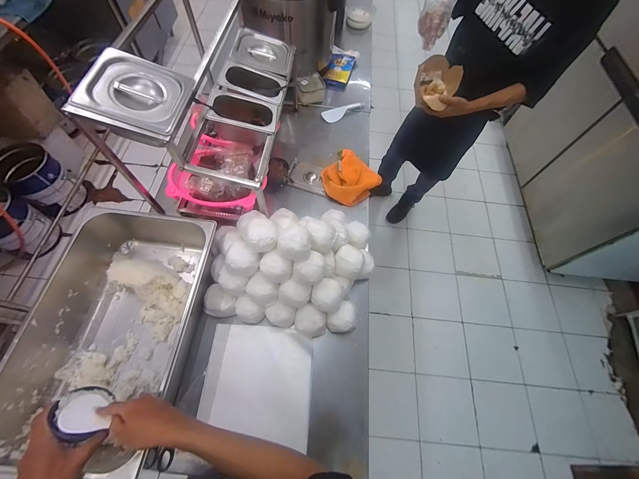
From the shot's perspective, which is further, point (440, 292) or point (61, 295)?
point (440, 292)

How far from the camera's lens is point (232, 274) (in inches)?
26.84

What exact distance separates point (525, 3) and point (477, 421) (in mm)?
1733

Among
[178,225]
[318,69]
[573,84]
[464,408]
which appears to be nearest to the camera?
[178,225]

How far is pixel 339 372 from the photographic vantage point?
69.6 centimetres

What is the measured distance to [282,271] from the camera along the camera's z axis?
0.652 metres

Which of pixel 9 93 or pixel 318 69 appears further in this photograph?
pixel 9 93

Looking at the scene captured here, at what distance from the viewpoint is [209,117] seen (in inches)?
26.39

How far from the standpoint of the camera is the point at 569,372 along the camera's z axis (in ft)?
4.915

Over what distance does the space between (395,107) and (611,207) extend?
1.682 m

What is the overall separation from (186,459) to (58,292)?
0.473 m

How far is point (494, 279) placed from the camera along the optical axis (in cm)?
172.0

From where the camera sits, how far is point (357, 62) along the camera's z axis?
4.121ft

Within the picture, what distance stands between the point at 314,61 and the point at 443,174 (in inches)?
32.26

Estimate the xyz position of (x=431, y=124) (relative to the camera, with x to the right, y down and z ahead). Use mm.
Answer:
(550, -568, 1342)

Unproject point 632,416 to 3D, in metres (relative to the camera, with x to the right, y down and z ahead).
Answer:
(1.642, 0.925, 1.428)

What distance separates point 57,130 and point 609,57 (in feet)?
10.626

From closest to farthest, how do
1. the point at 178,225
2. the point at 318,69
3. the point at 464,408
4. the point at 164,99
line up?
the point at 164,99 < the point at 178,225 < the point at 318,69 < the point at 464,408

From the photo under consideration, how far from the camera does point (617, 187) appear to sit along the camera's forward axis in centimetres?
130.0

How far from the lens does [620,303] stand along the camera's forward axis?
5.853 feet

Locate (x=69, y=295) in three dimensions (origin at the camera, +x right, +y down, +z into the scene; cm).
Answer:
(-59.7, 13.4, 65.1)

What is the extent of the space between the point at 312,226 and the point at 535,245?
1.738 meters
